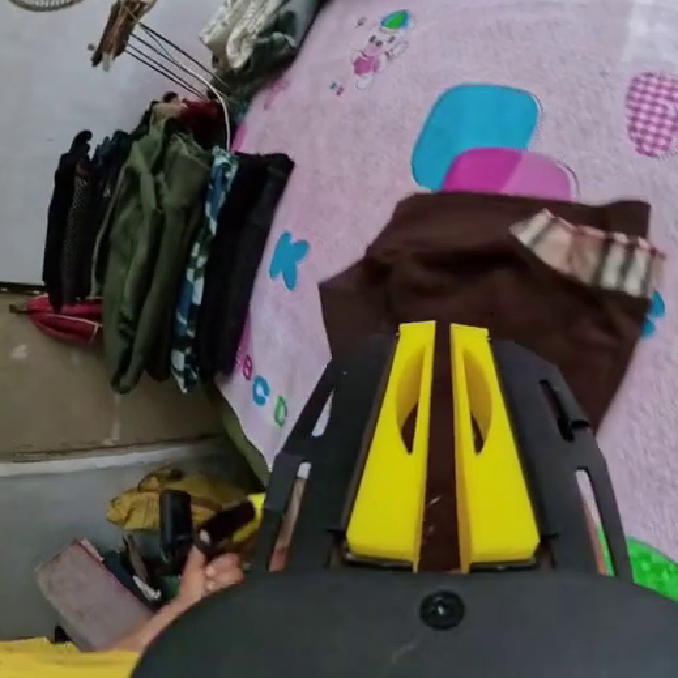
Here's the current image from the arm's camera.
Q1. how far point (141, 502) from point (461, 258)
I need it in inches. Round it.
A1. Straight line: 90 inches.

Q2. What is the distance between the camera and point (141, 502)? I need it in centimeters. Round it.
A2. I'd say 191 centimeters.

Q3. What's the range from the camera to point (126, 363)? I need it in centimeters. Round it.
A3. It's roughly 60 centimeters from the lens.

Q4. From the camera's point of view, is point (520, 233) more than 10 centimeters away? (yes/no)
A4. Yes.

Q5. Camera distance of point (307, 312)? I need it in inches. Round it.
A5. 21 inches.

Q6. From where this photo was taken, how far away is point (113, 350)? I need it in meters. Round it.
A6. 0.60 meters, roughly.

